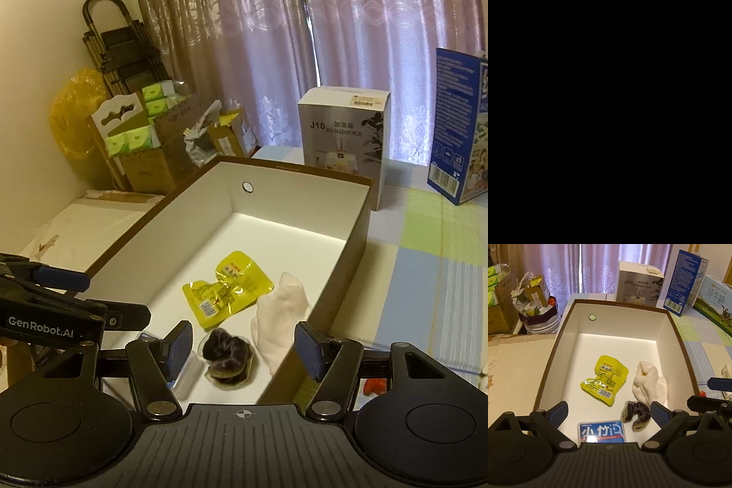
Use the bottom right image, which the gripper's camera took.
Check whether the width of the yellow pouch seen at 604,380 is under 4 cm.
no
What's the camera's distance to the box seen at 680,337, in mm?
~282 mm
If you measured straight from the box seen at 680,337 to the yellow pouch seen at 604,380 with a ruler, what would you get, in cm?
~18.9 cm
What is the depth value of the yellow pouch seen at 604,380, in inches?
~12.4 in
